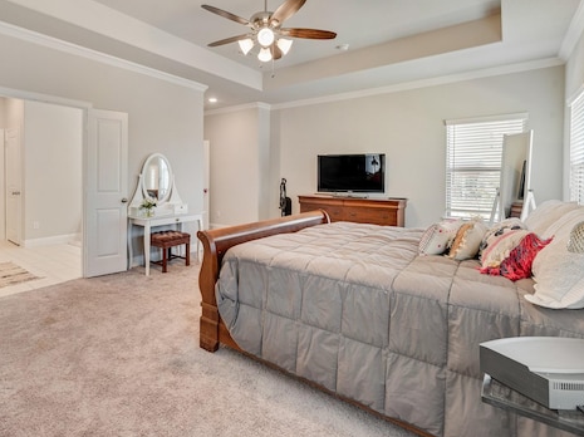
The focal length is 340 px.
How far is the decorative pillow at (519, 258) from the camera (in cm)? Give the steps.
Endpoints: (479, 270), (551, 238)
Real size ~ 40.8 cm
Size in the image = sqrt((551 - 479)**2 + (270 - 238)**2) = 79 px
Depth = focal length * real size / size in the image = 340 * 40.8 / 79 = 175.6 cm
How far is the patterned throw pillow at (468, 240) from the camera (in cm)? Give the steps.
Endpoints: (476, 220), (459, 260)
Real size ~ 28.1 cm
Size in the image = sqrt((476 - 459)**2 + (260 - 220)**2) = 43 px
Depth = focal length * real size / size in the image = 340 * 28.1 / 43 = 222.2 cm
